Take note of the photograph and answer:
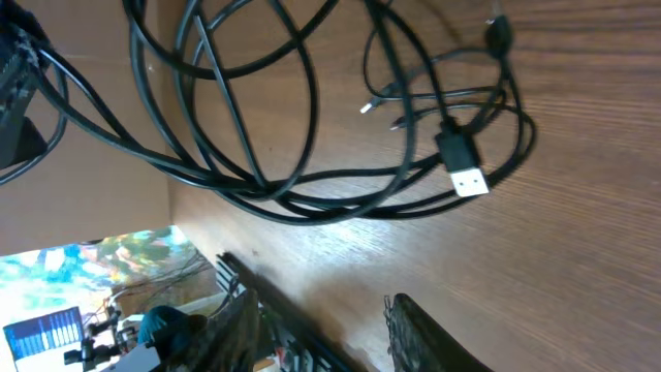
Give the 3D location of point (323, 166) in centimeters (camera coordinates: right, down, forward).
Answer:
(-0.4, -2.0, 37.9)

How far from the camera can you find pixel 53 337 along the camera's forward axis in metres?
2.015

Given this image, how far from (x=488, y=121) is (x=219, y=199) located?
0.506 metres

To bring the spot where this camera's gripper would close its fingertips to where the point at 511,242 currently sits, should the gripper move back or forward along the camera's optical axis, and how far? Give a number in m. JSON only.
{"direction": "forward", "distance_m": 0.138}

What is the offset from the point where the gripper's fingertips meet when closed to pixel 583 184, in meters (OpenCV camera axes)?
(0.152, -0.035, 0.102)

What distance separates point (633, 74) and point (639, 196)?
65 millimetres

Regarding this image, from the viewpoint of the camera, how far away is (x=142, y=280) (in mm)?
2418

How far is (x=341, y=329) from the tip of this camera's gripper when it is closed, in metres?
0.327

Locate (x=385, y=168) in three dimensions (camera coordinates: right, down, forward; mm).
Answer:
(53, -15, 308)

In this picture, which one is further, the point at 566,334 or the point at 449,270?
the point at 449,270

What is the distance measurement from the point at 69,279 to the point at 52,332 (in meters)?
0.311

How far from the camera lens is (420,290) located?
0.298 m

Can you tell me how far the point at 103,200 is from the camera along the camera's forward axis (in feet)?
2.623

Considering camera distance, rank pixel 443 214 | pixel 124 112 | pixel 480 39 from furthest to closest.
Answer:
pixel 124 112
pixel 443 214
pixel 480 39

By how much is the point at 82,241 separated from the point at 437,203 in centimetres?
86.5

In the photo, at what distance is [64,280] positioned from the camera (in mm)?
2130

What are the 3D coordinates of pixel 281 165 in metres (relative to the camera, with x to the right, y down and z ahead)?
(-0.061, -0.025, 0.444)

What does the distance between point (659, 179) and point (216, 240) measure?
0.634m

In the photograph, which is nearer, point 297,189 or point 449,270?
point 449,270

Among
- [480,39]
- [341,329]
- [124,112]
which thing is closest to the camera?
[480,39]

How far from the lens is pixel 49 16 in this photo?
0.651 meters

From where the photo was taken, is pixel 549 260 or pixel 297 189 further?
pixel 297 189

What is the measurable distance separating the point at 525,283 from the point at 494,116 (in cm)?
11.7

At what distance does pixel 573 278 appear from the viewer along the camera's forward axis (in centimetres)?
20.6

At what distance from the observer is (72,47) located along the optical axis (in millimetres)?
685

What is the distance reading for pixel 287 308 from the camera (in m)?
0.482

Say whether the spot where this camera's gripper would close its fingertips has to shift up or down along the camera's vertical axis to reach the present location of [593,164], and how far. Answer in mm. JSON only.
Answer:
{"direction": "up", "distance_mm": 47}
